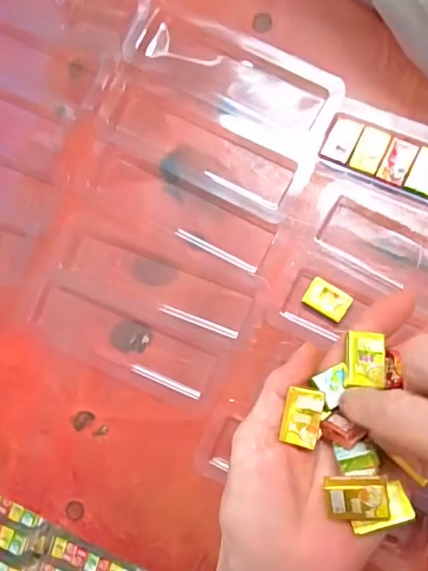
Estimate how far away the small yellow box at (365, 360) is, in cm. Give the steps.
Edge pixels: (365, 331), (365, 388)
True size ≈ 2.5 cm
Size in pixels = 388 − 331 = 57 px
Focal length ≈ 490 px
Depth = focal length × true size / size in pixels = 490 × 2.5 / 57 = 21.5 cm
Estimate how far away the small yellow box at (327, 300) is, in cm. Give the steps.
Edge pixels: (307, 288), (347, 312)
True size ≈ 2.7 cm
Size in pixels = √((347 − 307)² + (312 − 288)²) = 47 px
Depth = focal length × true size / size in pixels = 490 × 2.7 / 47 = 28.1 cm
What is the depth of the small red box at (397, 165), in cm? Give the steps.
Edge pixels: (407, 140), (387, 183)
True size ≈ 2.7 cm
Size in pixels = √((407 − 387)² + (183 − 140)²) = 47 px
Depth = focal length × true size / size in pixels = 490 × 2.7 / 47 = 28.1 cm
